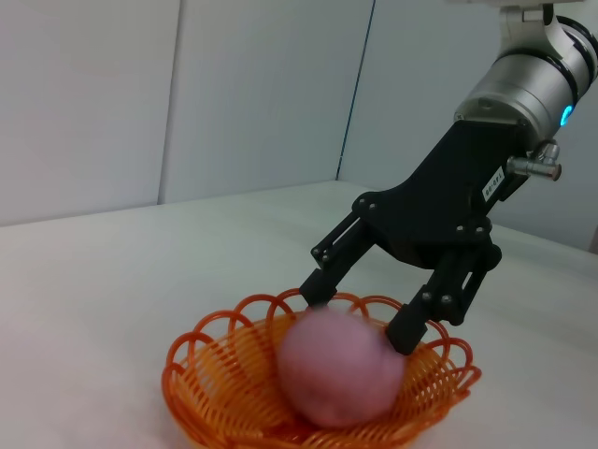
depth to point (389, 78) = 89.9 cm
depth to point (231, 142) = 68.2 cm
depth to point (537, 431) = 34.5 cm
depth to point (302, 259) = 54.7 cm
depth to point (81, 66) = 48.2 cm
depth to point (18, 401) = 28.6 cm
